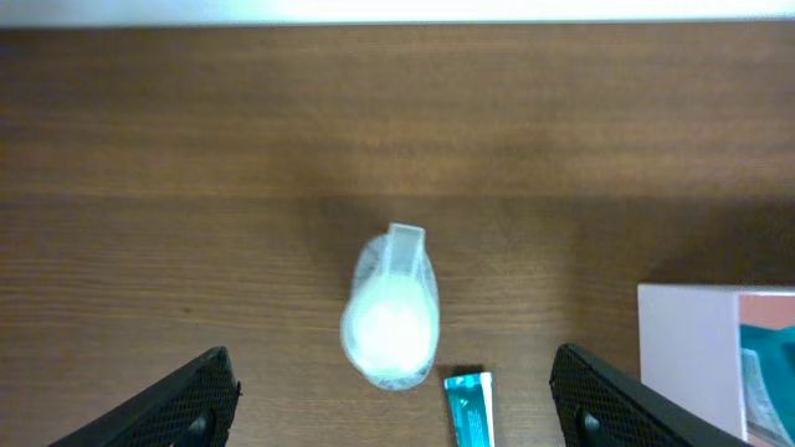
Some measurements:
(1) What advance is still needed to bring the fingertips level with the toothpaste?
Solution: 14.2 cm
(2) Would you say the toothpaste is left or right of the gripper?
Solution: right
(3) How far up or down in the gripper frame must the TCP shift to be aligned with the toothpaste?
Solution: down: 16.7 cm
